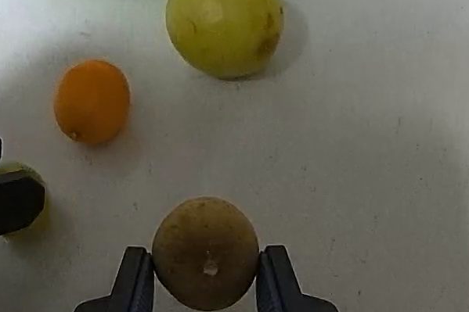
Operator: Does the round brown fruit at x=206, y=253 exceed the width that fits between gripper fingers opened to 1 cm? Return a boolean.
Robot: True
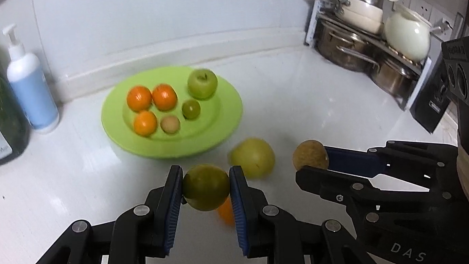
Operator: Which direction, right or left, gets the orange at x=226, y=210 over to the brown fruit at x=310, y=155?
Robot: Right
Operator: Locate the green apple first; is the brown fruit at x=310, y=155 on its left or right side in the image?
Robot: Right
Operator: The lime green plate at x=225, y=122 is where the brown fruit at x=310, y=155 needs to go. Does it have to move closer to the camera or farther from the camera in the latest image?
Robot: Farther
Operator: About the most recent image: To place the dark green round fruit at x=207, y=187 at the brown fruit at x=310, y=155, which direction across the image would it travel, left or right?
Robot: Right
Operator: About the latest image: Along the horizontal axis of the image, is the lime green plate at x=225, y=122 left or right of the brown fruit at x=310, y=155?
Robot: Left
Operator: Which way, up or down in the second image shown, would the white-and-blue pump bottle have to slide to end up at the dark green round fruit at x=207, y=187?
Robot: Down
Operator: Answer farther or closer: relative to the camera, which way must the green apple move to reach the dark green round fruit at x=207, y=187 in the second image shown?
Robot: Closer
